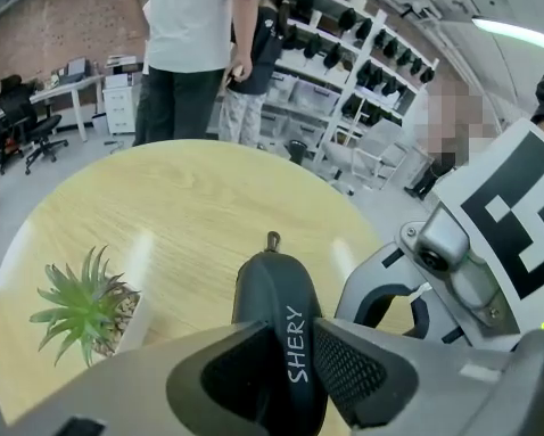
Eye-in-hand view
Say which is more distant from the camera: point x=277, y=151 or the case at x=275, y=310.
point x=277, y=151
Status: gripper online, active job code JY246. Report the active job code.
The active job code is JY246.
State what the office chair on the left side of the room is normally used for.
Sitting at a desk
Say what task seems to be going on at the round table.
Gripping a dark object labelled SHERY
Give the 3D distance separating point x=329, y=136 and the case at x=275, y=310. Answer in centimetres. No need to be exact. Just the number.
237
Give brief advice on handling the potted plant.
Hold it by the pot and keep it upright
